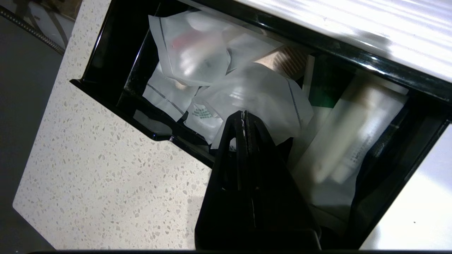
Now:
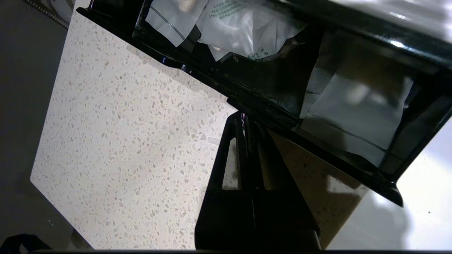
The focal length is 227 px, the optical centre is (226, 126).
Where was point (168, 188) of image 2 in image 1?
[170, 209]
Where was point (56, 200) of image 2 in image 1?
[43, 227]
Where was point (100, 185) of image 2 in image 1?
[95, 208]
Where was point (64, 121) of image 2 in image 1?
[56, 143]
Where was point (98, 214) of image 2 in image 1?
[91, 239]
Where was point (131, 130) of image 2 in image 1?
[131, 151]
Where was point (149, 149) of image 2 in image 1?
[150, 170]
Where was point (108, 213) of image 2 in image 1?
[103, 238]
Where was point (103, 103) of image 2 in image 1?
[101, 124]
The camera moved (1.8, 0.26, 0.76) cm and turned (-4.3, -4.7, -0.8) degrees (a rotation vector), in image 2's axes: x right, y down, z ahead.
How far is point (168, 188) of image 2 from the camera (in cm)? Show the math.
Match in image 1: (170, 209)
Lens distortion: small
With the camera's turn undone = (170, 209) rotated by (4.3, 4.7, 0.8) degrees = (190, 188)
Disparity in x = 190 − 168 = 22 px
Pixels from centre = 190 − 226 = -36 px
Depth = (focal length × move right − pixels from centre × move ahead) / disparity = (227 × 1.8 − (-36) × 0.76) / 22 = (408.6 − (-27.36)) / 22 = 435.96 / 22 = 19.8 cm
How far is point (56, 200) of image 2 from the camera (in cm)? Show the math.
Match in image 1: (43, 227)
Lens distortion: small
With the camera's turn undone = (43, 227) rotated by (4.3, 4.7, 0.8) degrees = (75, 200)
Disparity in x = 75 − 56 = 19 px
Pixels from centre = 75 − 226 = -151 px
Depth = (focal length × move right − pixels from centre × move ahead) / disparity = (227 × 1.8 − (-151) × 0.76) / 19 = (408.6 − (-114.76)) / 19 = 523.36 / 19 = 27.5 cm
